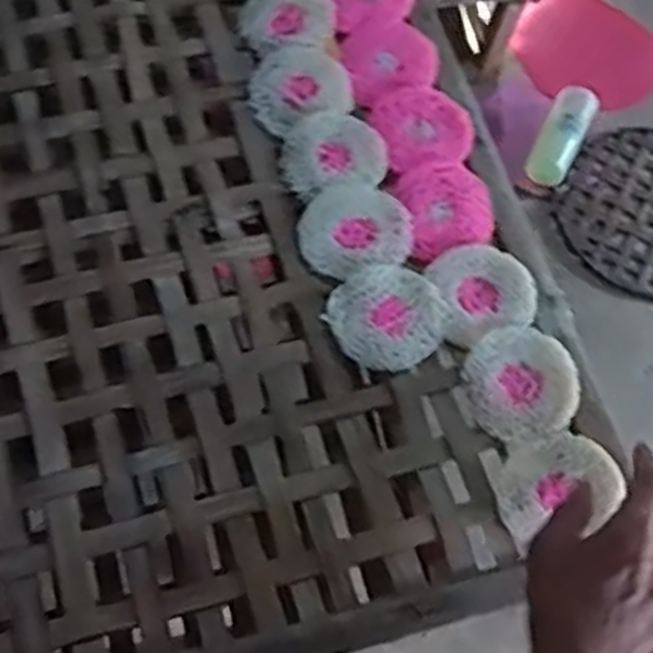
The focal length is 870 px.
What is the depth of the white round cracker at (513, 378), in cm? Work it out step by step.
Endpoints: (464, 384), (580, 384)
True span ≈ 8.0 cm
Span in pixels = 580 - 464 = 116 px
Distance = focal length × true span / span in pixels = 870 × 8.0 / 116 = 60.0 cm
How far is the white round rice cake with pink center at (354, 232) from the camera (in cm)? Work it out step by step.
Endpoints: (297, 234), (413, 234)
True span ≈ 8.4 cm
Span in pixels = 413 - 297 = 116 px
Distance = focal length × true span / span in pixels = 870 × 8.4 / 116 = 63.0 cm
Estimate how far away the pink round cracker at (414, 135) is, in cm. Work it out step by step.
Endpoints: (367, 121), (471, 121)
True span ≈ 7.9 cm
Span in pixels = 471 - 367 = 104 px
Distance = focal length × true span / span in pixels = 870 × 7.9 / 104 = 66.1 cm
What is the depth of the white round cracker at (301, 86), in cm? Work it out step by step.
Endpoints: (249, 105), (345, 68)
True span ≈ 7.9 cm
Span in pixels = √((345 - 249)² + (105 - 68)²) = 103 px
Distance = focal length × true span / span in pixels = 870 × 7.9 / 103 = 66.7 cm
